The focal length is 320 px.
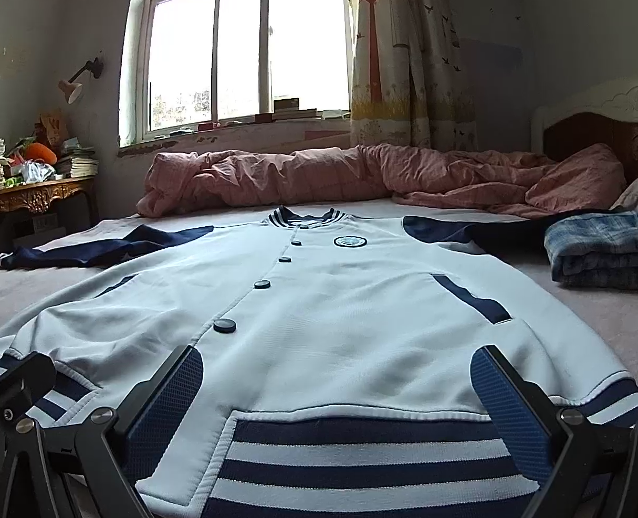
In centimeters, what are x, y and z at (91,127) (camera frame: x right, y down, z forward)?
(-127.7, -71.6, 134.9)

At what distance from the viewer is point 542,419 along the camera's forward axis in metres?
0.060

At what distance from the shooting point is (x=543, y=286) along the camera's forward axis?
0.293 metres

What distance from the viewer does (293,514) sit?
88 millimetres

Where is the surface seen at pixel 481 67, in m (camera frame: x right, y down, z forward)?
(0.805, -0.962, 1.259)

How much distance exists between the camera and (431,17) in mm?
1056

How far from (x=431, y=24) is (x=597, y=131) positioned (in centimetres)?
84.4

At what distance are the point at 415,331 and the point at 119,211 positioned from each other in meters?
1.697

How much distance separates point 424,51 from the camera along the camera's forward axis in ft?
3.737

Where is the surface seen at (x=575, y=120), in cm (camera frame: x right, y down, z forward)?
(111.9, -61.0, 98.2)

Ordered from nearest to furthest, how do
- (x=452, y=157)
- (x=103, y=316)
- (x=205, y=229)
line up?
(x=103, y=316) < (x=205, y=229) < (x=452, y=157)

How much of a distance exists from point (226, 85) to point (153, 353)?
1662mm

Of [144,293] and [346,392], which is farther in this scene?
[144,293]

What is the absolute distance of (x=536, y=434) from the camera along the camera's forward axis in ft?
0.193

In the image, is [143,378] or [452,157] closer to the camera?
[143,378]

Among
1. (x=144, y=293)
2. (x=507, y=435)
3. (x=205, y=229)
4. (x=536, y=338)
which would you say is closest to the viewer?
(x=507, y=435)

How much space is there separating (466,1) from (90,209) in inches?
88.95

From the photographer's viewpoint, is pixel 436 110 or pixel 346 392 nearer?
pixel 346 392

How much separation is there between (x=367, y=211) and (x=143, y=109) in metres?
1.481

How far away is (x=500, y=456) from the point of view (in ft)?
0.327

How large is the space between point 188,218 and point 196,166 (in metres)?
0.249

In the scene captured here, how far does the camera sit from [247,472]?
10.6cm

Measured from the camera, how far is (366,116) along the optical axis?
126.7 centimetres
